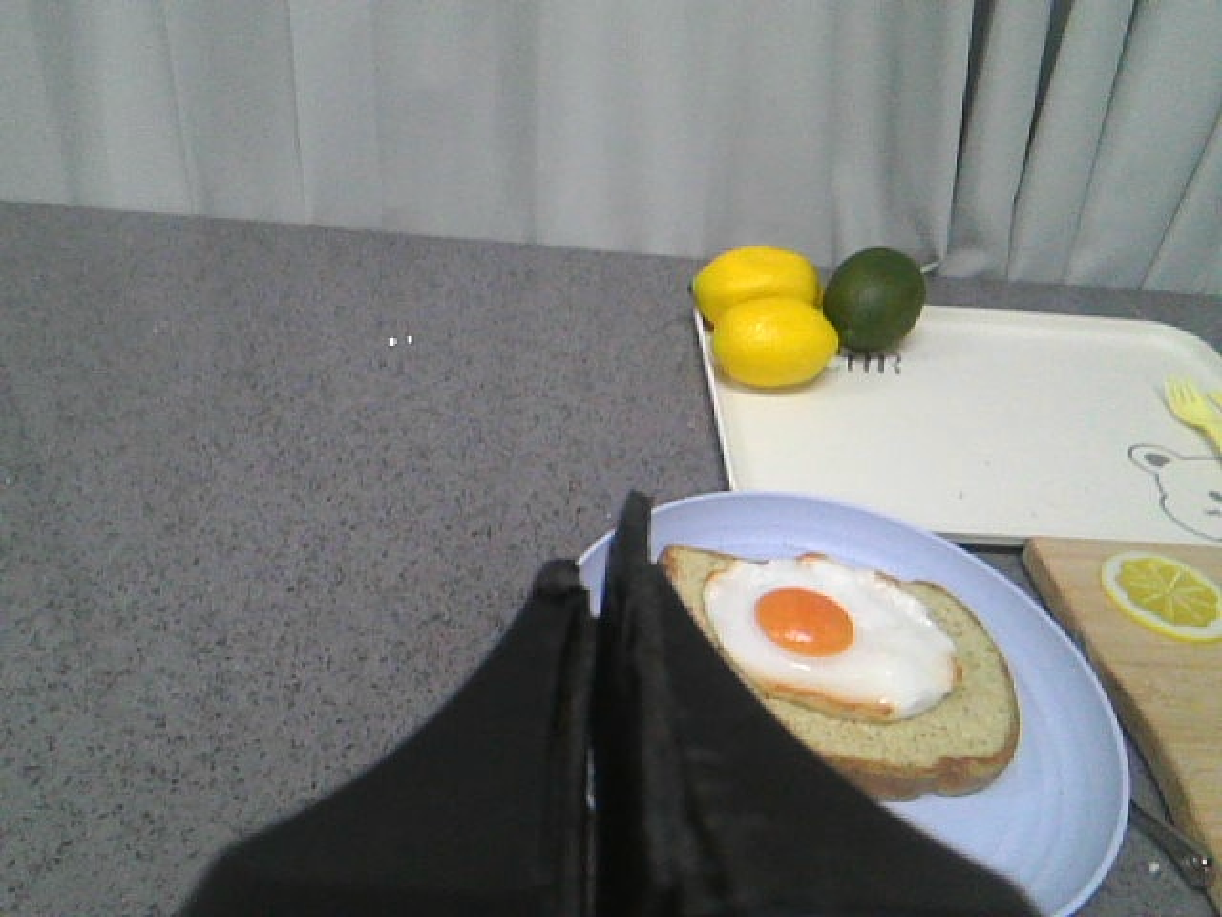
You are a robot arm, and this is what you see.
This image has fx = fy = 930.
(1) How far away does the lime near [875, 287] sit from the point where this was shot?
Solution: It's roughly 62.7 centimetres from the lens.
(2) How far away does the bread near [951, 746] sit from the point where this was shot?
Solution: It's roughly 35.8 centimetres from the lens.
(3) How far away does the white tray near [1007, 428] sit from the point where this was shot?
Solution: It's roughly 59.2 centimetres from the lens.
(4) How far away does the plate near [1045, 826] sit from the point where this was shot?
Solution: It's roughly 34.9 centimetres from the lens.
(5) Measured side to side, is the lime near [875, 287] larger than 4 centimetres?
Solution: Yes.
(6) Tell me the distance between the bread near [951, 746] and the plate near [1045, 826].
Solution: The distance is about 4.2 centimetres.
